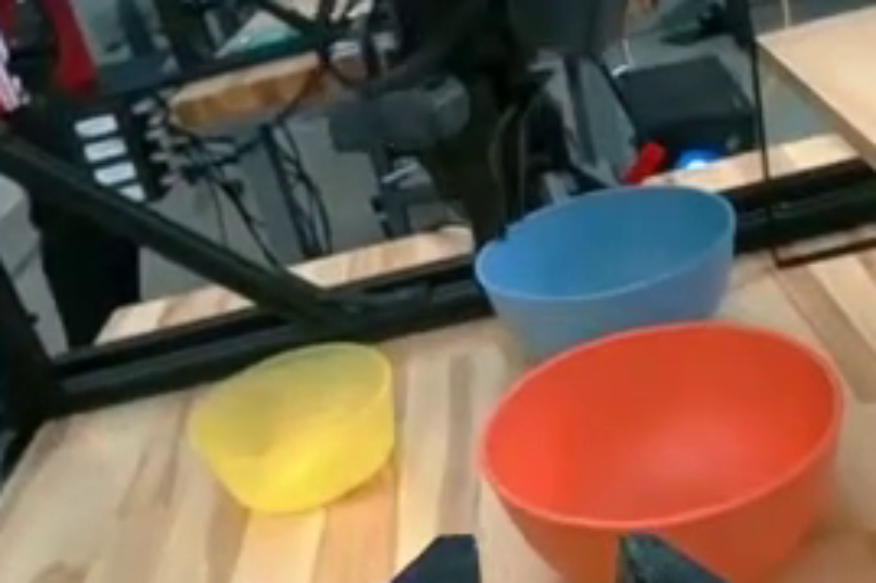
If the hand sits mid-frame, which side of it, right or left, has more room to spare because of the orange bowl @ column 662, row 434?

left

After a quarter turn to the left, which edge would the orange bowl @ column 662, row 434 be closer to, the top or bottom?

top

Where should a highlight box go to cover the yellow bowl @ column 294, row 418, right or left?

left

